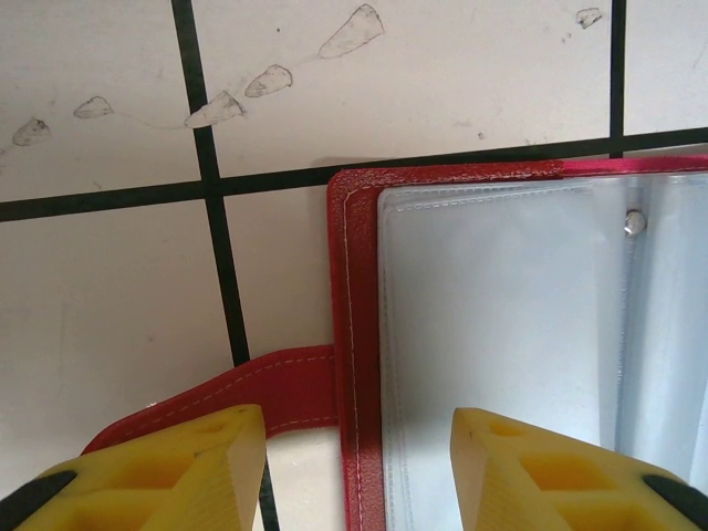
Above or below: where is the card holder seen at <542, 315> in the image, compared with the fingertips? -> above
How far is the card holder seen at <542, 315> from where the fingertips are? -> 5.5 cm
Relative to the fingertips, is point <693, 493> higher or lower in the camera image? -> lower
